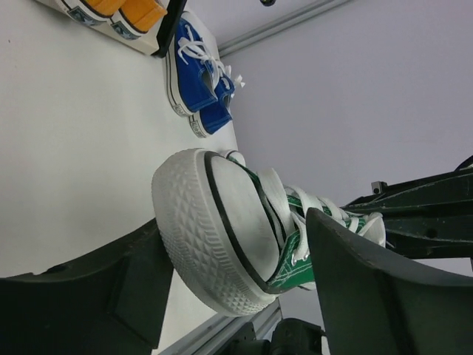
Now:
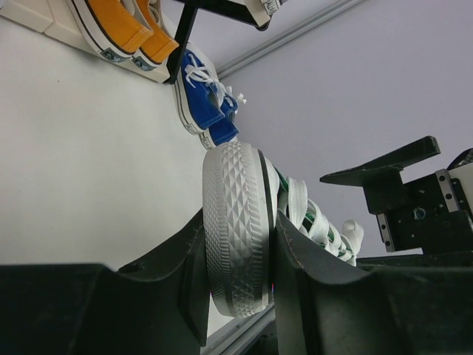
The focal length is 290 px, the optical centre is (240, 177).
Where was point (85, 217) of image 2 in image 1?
[28, 210]
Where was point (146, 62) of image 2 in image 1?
[128, 29]
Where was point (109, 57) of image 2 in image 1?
[78, 18]
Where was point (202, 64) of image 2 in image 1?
[200, 38]
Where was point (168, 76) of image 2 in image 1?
[157, 48]
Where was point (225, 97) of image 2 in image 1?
[222, 78]
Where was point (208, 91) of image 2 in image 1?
[202, 69]
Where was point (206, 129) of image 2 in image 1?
[196, 111]
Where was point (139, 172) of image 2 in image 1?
[108, 157]
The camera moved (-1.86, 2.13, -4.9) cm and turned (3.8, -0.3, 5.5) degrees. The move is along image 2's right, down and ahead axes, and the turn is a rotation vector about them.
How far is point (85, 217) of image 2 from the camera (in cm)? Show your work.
Match in image 1: (28, 210)
Lens distortion: small
Without the rotation = (28, 210) rotated by (-3.8, 0.3, -5.5) degrees = (33, 250)
Shift in x = 33 - 85 = -52 px
Pixels from centre = 33 - 240 = -207 px
Depth = (focal length × move right - pixels from centre × move ahead) / shift = (290 × (-1.86) - (-207) × (-4.9)) / (-52) = (-539.4 - 1014.3) / (-52) = -1553.7 / (-52) = 29.9 cm
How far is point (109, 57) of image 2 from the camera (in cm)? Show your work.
Match in image 1: (78, 18)
Lens distortion: small
Without the rotation = (78, 18) rotated by (-3.8, 0.3, -5.5) degrees = (72, 58)
Shift in x = 72 - 109 = -37 px
Pixels from centre = 72 - 240 = -168 px
Depth = (focal length × move right - pixels from centre × move ahead) / shift = (290 × (-1.86) - (-168) × (-4.9)) / (-37) = (-539.4 - 823.2) / (-37) = -1362.6 / (-37) = 36.8 cm
